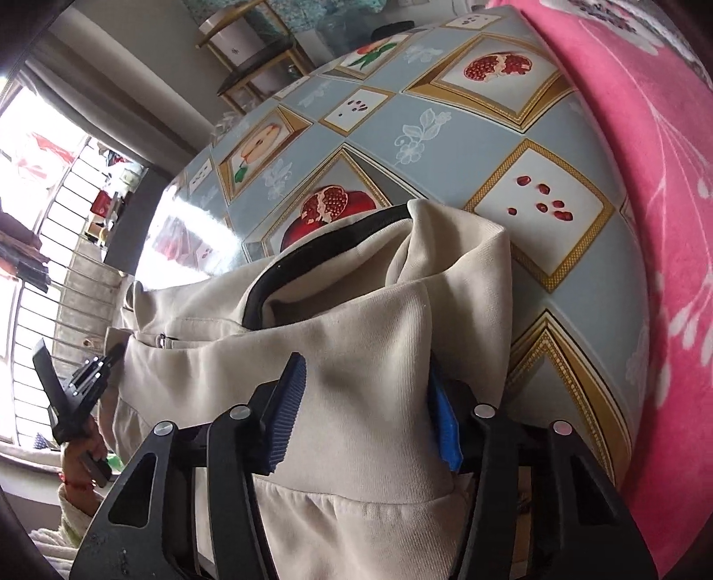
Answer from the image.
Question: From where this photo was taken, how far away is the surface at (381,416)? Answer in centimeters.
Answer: 9.4 cm

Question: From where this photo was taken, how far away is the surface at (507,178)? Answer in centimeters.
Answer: 12.3 cm

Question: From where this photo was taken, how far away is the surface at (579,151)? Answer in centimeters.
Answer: 10.4 cm

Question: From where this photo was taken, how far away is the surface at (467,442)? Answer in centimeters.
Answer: 6.4 cm

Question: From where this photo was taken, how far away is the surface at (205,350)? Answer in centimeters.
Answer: 15.3 cm

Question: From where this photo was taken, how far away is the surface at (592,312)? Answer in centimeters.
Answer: 8.8 cm

